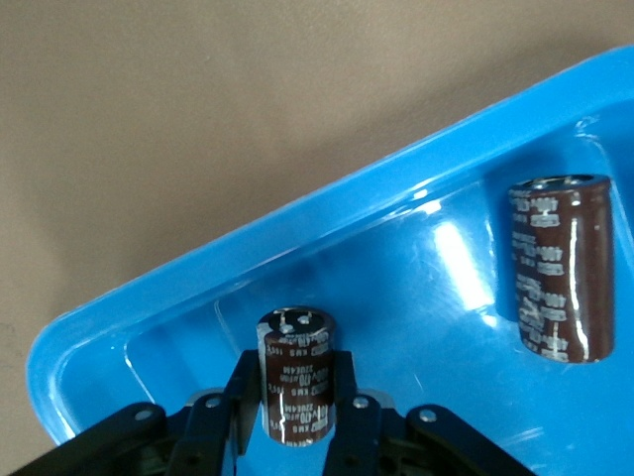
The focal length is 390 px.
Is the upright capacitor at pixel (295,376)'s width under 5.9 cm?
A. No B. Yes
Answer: B
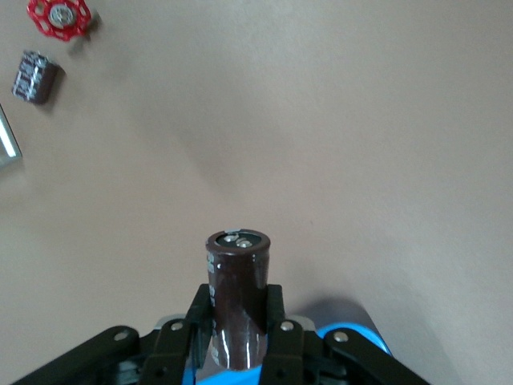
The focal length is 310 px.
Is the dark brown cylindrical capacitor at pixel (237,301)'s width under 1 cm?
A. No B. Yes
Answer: A
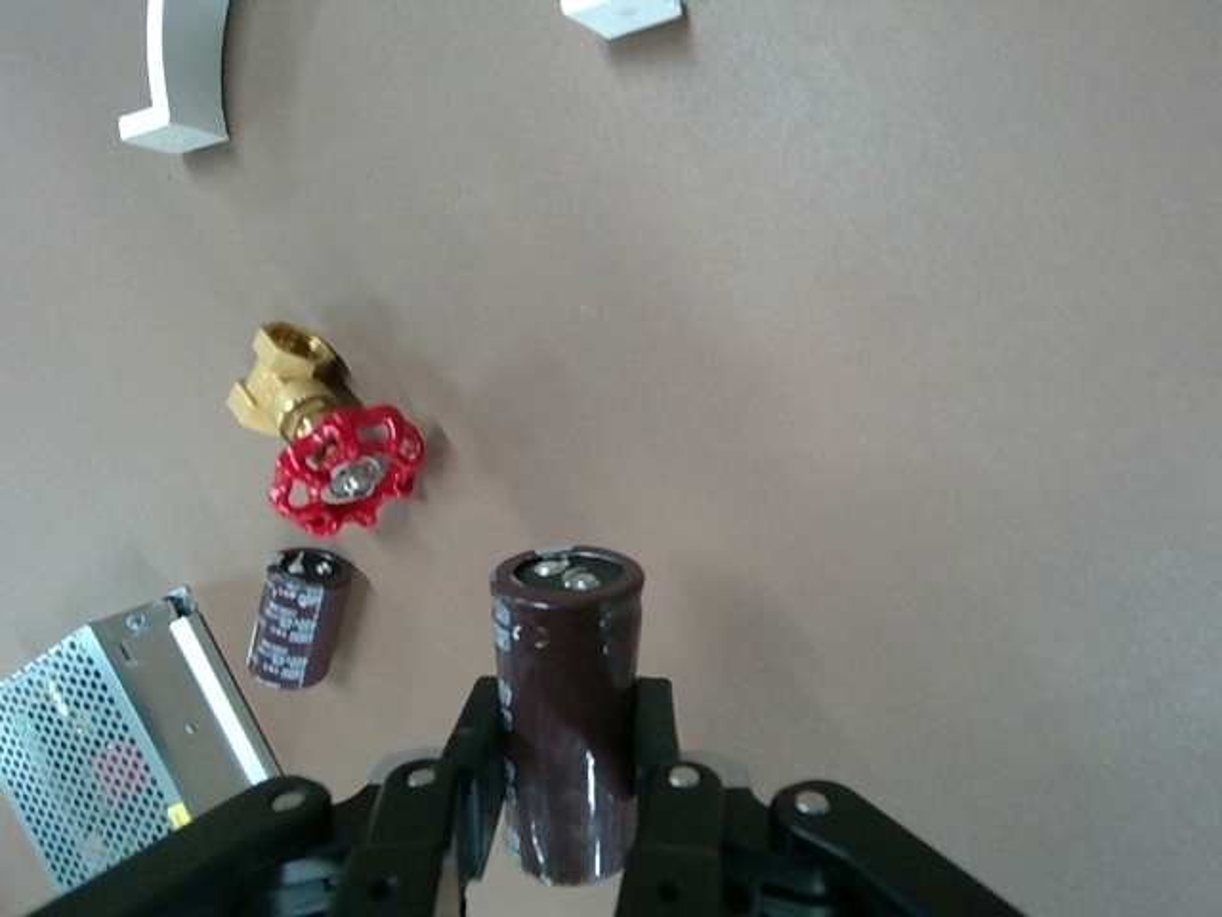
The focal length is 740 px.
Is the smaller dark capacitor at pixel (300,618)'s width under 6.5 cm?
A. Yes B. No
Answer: A
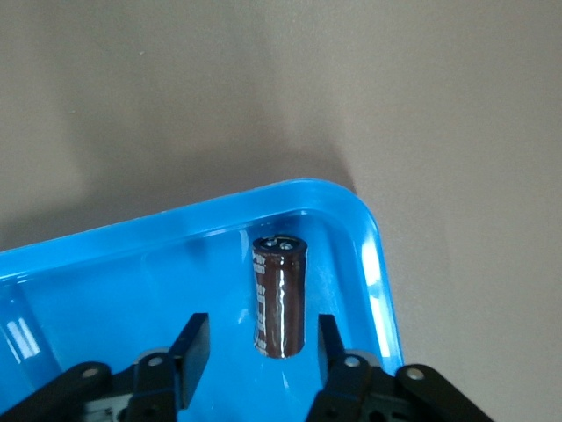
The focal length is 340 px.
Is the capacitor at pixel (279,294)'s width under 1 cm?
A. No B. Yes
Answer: A
